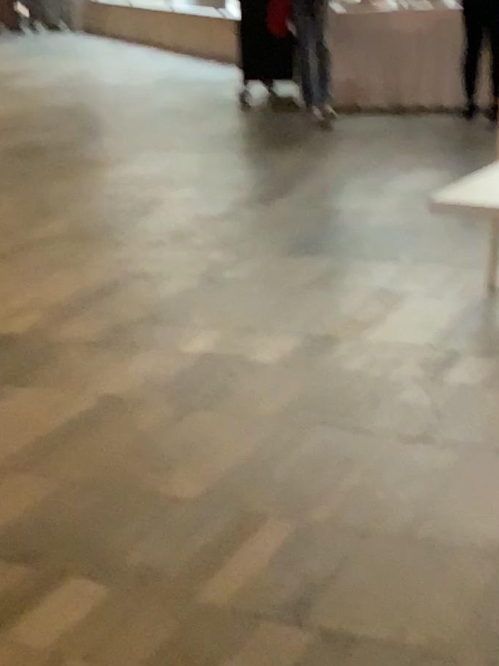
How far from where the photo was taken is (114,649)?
8.46ft

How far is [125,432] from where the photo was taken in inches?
147

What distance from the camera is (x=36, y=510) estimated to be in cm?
326

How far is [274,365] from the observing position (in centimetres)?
422

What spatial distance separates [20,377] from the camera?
428 cm

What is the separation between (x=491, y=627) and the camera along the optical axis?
8.38ft

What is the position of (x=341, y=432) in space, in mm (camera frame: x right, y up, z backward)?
(283, -306, -3619)

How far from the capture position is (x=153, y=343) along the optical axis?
178 inches

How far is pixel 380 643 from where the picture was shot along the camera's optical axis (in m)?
2.52

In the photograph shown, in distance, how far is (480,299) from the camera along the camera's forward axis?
476 centimetres
